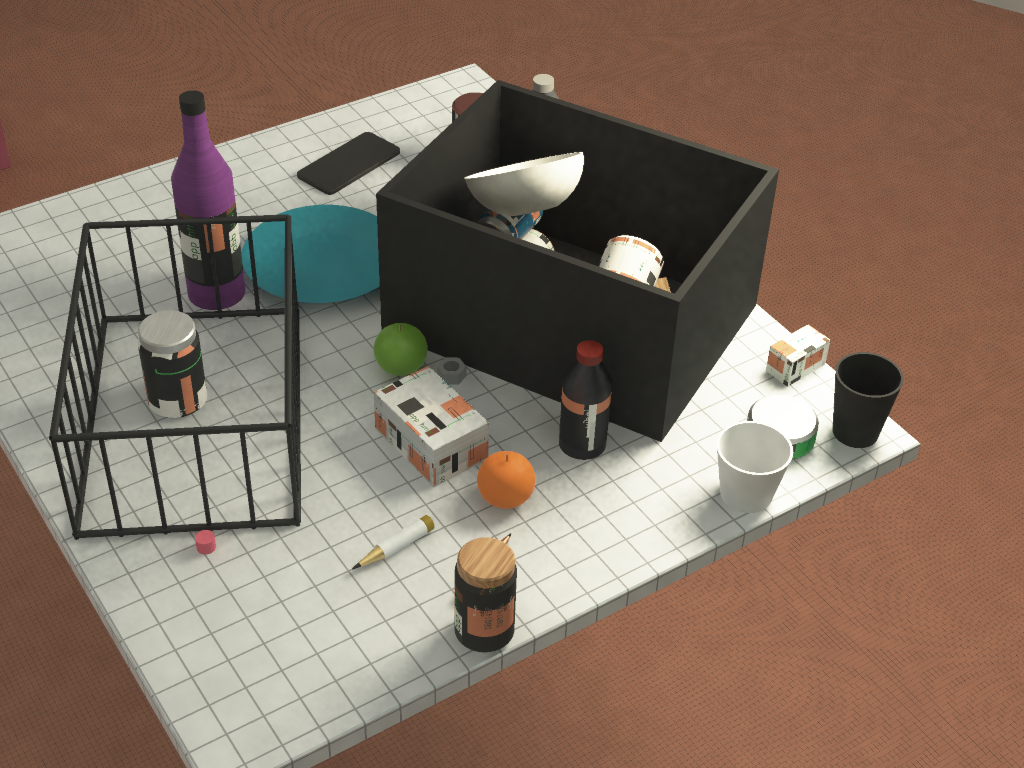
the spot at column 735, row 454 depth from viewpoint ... 6.0 feet
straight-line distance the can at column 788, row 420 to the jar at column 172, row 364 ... 2.4 feet
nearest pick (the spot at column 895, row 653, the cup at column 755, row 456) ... The cup at column 755, row 456
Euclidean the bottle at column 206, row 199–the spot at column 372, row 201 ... 1.2 feet
